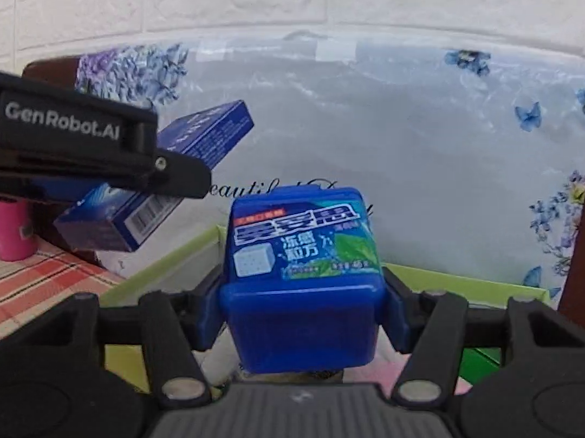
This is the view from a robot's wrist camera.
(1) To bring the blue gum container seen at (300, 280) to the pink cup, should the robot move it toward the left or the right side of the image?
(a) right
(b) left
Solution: b
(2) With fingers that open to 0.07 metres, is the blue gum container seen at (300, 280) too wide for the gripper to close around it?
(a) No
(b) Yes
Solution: a
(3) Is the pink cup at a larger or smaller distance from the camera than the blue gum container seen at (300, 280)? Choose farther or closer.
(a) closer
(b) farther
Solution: b
